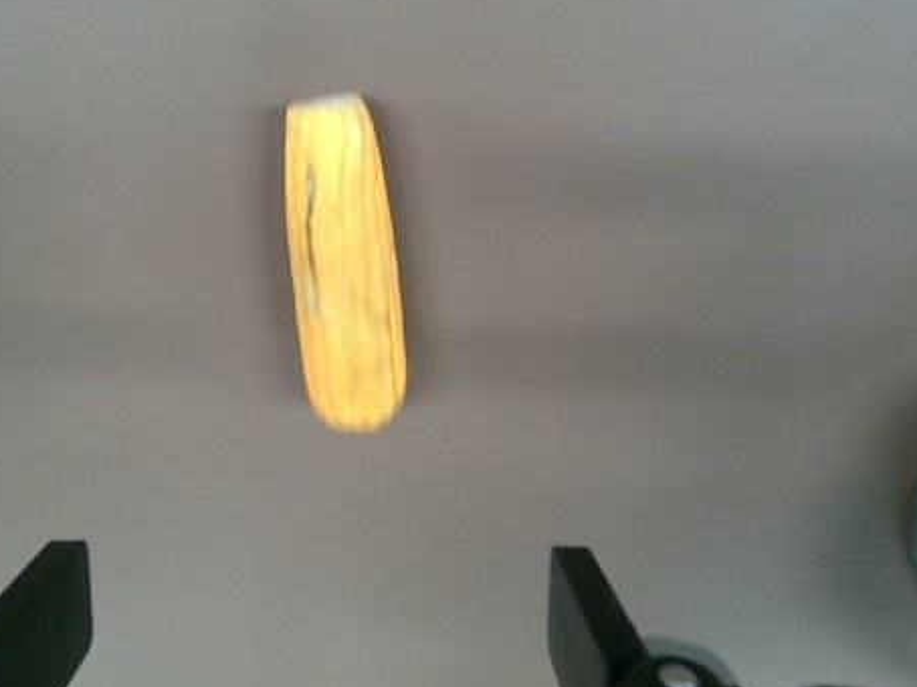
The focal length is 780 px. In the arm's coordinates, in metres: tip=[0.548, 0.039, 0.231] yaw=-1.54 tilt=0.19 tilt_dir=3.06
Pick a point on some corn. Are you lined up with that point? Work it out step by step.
Corn: pixel (348, 263)
Where the gripper would land: (358, 282)
Error right in the image ≈ -0.004 m
Error up in the image ≈ 0.008 m
Image right, in the arm's axes = (cos(yaw), sin(yaw)) = (cos(-1.54), sin(-1.54)) = (0.031, -1.000)
Image up, in the arm's axes = (-sin(yaw), cos(yaw)) = (1.000, 0.031)
Move = error right * image right + error up * image up = -0.004 * (0.031, -1.000) + 0.008 * (1.000, 0.031) = (0.008, 0.004) m
Target = tip + move = (0.548, 0.039) + (0.008, 0.004) = (0.556, 0.043) m
Length of the move = sqrt(0.008^2 + 0.004^2) = 0.009 m
Lined up (within 0.02 m)? 0.009 < 0.02, so yes
